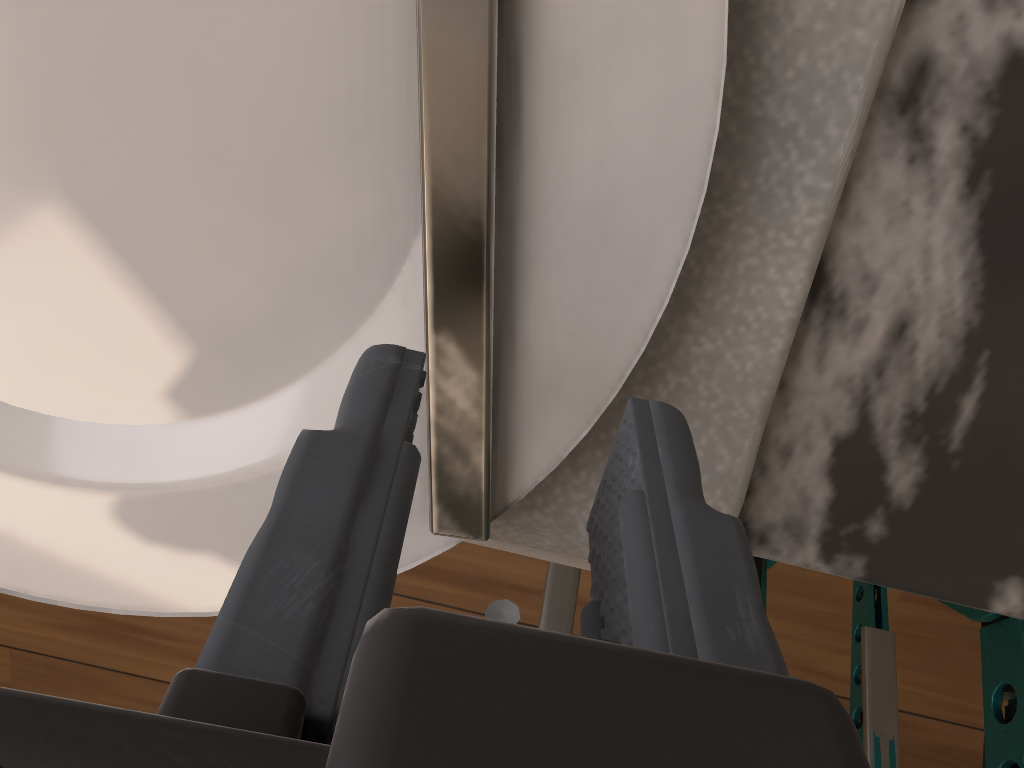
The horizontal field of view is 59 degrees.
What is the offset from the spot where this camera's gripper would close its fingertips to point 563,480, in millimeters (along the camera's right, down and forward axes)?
(13, 15, 70)

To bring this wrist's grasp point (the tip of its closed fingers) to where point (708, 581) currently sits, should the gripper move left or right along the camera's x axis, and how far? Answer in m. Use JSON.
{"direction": "right", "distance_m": 0.025}

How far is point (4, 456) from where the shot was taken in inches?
8.95

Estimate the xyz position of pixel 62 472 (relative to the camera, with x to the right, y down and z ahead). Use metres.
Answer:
(-0.114, 0.022, 0.228)

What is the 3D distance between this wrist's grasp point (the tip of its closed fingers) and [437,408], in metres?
0.045

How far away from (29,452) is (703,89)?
184mm

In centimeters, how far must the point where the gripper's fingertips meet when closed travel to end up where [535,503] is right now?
7.9

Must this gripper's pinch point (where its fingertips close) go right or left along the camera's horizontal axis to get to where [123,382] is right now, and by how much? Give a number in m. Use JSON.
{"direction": "left", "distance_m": 0.096}

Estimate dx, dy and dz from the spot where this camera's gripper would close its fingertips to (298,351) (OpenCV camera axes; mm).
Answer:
(-51, -18, 56)

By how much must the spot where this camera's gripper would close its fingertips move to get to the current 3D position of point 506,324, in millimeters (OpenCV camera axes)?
(-1, -23, 39)

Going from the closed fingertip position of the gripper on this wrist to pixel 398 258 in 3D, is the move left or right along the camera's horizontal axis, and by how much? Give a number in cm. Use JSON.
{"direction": "left", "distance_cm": 2.5}

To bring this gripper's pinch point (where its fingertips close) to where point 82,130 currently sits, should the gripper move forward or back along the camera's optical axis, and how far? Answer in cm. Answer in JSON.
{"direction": "forward", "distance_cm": 3.4}

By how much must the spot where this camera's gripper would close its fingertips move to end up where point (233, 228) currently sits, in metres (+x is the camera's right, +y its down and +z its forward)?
(-0.062, -0.044, 0.042)

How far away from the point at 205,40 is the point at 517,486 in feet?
0.388

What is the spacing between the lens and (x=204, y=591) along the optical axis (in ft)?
0.788

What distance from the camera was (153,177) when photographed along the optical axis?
0.642 feet

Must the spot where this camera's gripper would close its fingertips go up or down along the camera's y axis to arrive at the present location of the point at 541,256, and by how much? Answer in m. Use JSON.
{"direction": "up", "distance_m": 0.037}

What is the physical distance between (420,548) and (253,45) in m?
0.123

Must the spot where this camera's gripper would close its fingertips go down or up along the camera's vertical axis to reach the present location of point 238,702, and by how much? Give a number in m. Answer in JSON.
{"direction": "down", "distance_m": 0.019}

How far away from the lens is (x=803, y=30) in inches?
6.94
